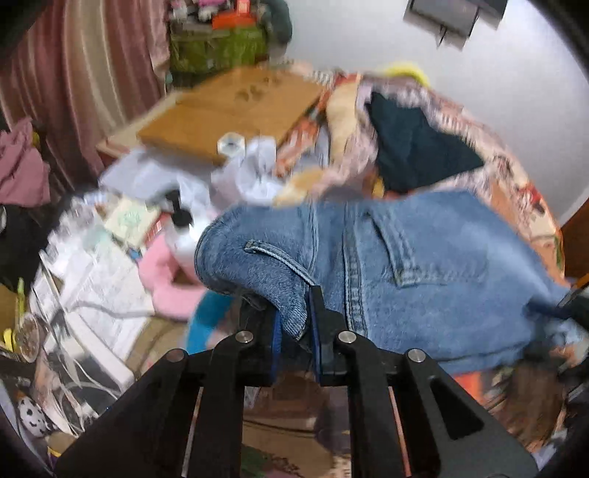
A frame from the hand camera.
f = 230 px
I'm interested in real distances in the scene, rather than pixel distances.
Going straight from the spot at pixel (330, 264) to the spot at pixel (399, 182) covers 27.6cm.
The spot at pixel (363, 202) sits 23.7cm from the camera.
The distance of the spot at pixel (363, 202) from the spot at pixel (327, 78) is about 78.6cm.
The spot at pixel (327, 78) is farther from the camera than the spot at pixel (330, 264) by 57.3cm.
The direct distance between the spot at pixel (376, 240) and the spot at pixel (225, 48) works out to 141.2cm.
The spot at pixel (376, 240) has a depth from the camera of 18.3cm.
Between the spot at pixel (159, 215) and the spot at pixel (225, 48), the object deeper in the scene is the spot at pixel (225, 48).
